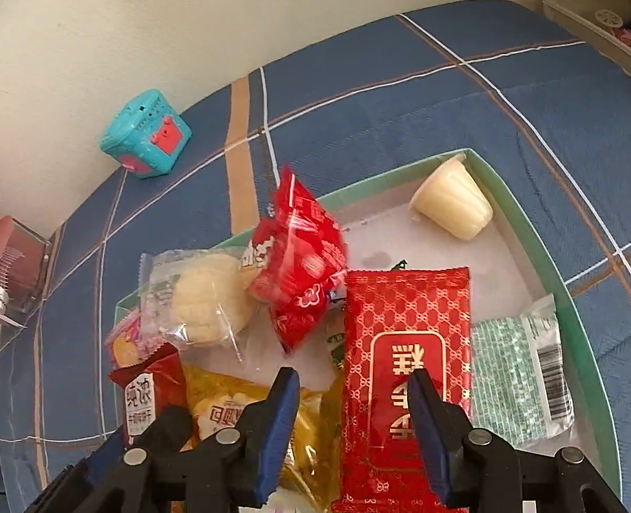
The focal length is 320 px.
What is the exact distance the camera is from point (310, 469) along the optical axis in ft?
0.40

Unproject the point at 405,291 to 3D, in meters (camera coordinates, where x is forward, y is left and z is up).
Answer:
(0.143, -0.041, -0.016)

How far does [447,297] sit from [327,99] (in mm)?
227

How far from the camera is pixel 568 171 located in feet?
0.54

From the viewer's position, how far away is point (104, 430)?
228 mm

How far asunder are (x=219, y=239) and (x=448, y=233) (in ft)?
0.56

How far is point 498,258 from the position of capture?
6.35 inches

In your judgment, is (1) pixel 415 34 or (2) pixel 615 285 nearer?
(2) pixel 615 285

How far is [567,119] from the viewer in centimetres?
18.1

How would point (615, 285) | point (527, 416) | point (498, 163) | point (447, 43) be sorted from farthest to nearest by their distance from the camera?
point (447, 43)
point (498, 163)
point (615, 285)
point (527, 416)

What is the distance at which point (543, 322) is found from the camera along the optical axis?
0.11 metres

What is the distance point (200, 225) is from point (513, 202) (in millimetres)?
238

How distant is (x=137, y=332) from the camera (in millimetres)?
184

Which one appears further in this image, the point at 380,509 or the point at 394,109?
the point at 394,109

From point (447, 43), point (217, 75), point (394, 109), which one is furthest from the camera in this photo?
point (217, 75)

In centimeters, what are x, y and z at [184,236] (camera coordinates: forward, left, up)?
(27.1, 11.8, 2.0)

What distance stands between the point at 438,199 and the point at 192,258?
0.14 m

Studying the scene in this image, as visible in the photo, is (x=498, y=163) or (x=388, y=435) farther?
(x=498, y=163)

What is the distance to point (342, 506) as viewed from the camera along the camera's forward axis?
0.350 ft

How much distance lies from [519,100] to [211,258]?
0.862 feet

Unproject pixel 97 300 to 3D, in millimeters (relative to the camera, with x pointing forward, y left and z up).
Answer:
(301, 249, -42)

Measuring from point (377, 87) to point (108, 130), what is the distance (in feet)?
1.00

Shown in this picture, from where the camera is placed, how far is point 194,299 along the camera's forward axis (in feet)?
0.55
